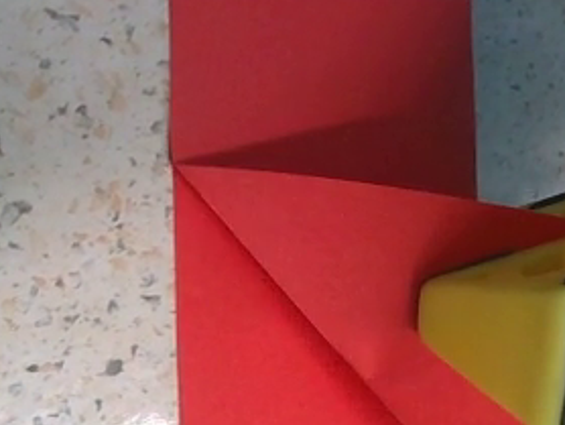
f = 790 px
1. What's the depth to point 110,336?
6 in
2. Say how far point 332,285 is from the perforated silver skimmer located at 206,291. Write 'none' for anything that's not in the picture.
none
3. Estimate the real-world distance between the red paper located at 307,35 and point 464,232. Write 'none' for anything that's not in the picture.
2 in
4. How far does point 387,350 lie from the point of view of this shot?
7 in
